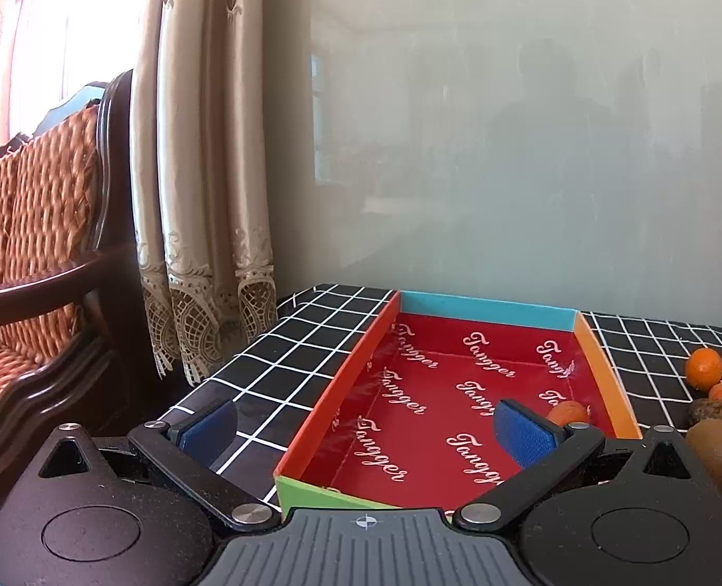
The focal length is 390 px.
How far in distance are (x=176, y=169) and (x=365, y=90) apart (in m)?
0.29

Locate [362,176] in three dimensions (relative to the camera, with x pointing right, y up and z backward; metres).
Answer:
(0.002, 0.171, -0.554)

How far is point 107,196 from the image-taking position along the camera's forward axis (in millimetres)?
546

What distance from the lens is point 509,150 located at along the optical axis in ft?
1.55

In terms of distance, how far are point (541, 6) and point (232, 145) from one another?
0.49 metres

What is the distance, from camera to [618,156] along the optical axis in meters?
0.42

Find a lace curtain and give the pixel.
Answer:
(200,207)

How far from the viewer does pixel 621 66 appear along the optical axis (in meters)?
0.37

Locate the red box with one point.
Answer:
(597, 358)

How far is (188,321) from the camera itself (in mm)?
519

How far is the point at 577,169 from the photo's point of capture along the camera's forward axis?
0.45 m

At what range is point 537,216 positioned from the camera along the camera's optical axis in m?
0.48

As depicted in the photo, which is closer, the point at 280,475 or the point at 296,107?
the point at 280,475

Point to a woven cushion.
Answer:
(18,238)

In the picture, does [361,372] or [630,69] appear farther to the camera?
[630,69]

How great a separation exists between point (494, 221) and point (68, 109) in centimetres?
91.2

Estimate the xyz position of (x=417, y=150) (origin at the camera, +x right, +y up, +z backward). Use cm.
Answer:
(7.9, 20.0, -51.5)

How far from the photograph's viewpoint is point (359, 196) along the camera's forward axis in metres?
0.57

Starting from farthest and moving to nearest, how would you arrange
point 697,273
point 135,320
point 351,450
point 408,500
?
point 135,320, point 697,273, point 351,450, point 408,500

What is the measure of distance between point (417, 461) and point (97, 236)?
2.023ft
